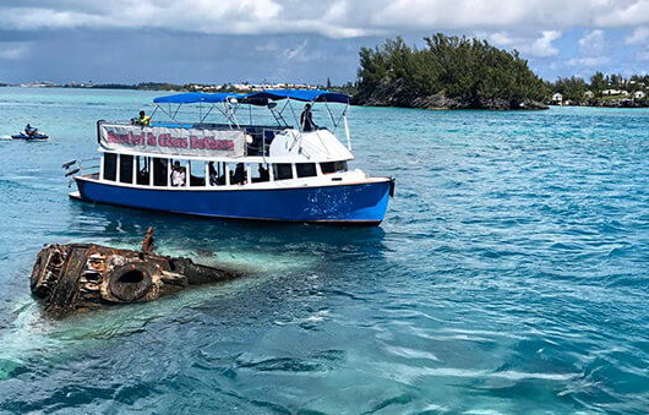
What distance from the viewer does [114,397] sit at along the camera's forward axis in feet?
36.4

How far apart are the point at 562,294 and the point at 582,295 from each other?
51 cm

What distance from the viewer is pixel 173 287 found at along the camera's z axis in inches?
658

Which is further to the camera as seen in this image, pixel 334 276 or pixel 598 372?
pixel 334 276

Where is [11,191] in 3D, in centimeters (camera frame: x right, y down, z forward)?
(-1798, -91, 3501)

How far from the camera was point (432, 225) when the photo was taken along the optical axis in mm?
26671

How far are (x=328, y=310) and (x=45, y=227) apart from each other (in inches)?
625

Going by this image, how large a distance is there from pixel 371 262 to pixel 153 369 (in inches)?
397

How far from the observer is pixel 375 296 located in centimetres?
1721

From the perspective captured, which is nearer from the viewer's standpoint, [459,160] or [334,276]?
[334,276]

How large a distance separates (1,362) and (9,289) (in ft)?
17.8

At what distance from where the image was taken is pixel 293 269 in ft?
64.5

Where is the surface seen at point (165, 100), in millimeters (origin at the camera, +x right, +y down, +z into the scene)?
(-7387, -4951, 28674)

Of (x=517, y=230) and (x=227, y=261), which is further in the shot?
(x=517, y=230)

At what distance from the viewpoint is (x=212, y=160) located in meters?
26.6

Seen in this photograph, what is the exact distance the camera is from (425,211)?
1187 inches

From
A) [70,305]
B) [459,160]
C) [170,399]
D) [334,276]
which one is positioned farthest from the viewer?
[459,160]

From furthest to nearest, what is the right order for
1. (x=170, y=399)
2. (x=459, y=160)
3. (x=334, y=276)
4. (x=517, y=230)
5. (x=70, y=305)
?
(x=459, y=160) → (x=517, y=230) → (x=334, y=276) → (x=70, y=305) → (x=170, y=399)

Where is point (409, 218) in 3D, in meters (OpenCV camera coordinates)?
(3.87, 0.51, 28.33)

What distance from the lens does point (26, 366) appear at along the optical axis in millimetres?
12209

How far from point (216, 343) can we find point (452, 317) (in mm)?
5834

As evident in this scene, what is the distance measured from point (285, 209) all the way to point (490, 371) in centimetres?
1425

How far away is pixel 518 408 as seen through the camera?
1087 cm
